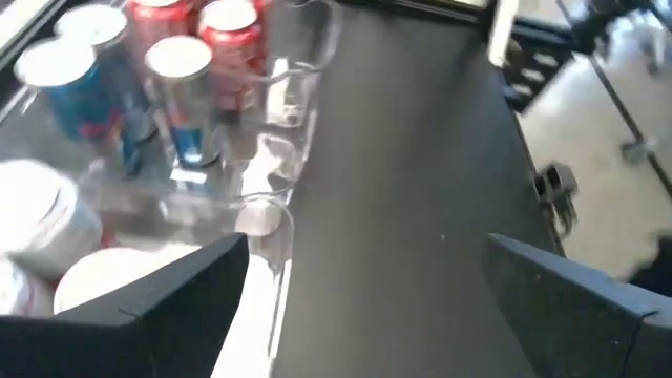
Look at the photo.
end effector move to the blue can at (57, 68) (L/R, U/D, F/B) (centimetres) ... 23.9 left, 5.7 up and 19.3 forward
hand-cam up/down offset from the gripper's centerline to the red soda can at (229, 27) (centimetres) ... 9.9 up
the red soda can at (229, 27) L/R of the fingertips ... left
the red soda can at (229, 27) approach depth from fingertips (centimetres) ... 30.5
